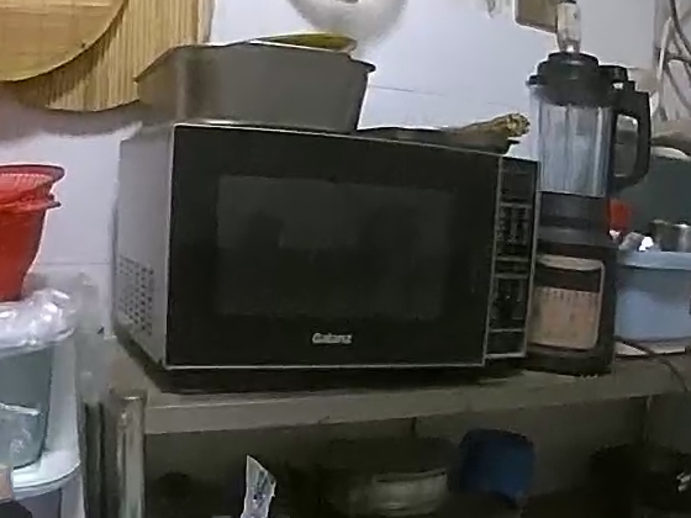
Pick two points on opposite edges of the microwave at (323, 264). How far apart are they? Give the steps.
Physical size ≈ 26.3 cm
Edges: (317, 377), (330, 133)
Size in pixels = √((330 − 317)² + (377 − 133)²) = 244 px
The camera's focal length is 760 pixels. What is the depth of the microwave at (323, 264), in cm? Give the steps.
Distance from the camera = focal length × physical size ÷ size in pixels = 760 × 26.3 ÷ 244 = 81.9 cm
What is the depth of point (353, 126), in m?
0.824
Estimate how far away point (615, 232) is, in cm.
97.3
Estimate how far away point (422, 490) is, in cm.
102.4
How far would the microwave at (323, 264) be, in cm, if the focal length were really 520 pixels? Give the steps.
Distance from the camera = focal length × physical size ÷ size in pixels = 520 × 26.3 ÷ 244 = 56.0 cm
